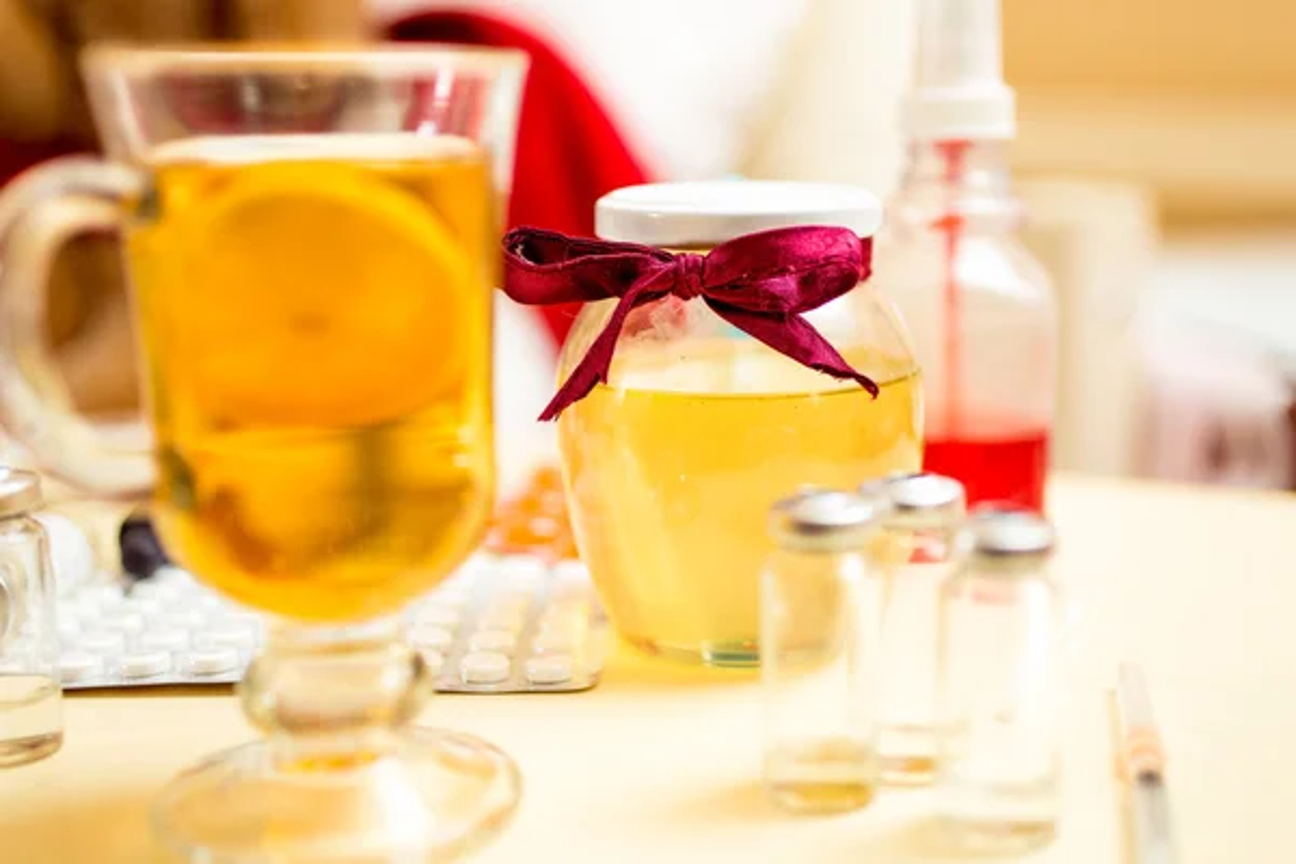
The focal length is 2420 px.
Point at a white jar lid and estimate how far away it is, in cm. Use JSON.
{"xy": [729, 210], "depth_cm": 50.5}
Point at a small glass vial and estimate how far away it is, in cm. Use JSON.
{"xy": [1001, 687], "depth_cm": 44.8}
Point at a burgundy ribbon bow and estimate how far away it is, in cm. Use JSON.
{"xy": [720, 279], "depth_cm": 49.8}
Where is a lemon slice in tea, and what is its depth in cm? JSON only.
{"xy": [322, 279], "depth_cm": 43.7}
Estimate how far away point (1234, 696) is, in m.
0.516
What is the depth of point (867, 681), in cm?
45.9
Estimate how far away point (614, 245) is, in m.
0.514
